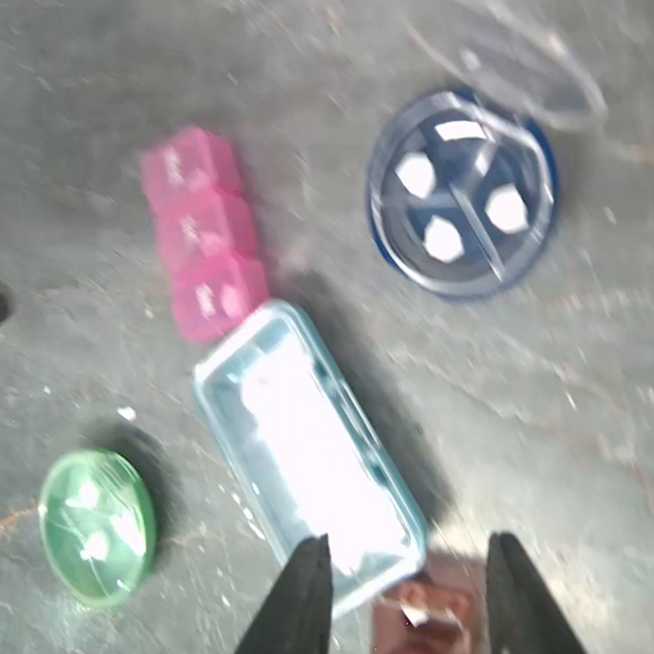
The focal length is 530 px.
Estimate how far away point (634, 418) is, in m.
0.19
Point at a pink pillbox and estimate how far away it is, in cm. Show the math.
Pixel: (194, 163)
Edge pixels: (141, 180), (235, 153)
Size in pixels = √((235 − 141)² + (180 − 153)²) = 98 px
Real size ≈ 4.7 cm
Distance from the camera = focal length × real size / size in pixels = 530 × 4.7 / 98 = 25.4 cm
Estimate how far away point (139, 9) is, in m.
0.28
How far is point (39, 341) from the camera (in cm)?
31.3
